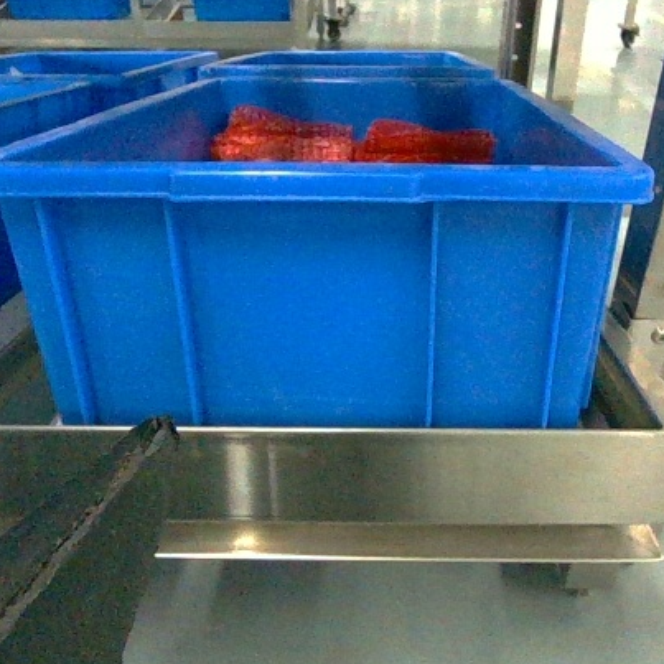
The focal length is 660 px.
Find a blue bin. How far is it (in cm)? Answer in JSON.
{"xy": [205, 292], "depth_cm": 35.1}
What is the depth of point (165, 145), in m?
0.585
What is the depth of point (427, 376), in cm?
37.0
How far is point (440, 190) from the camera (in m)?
0.317
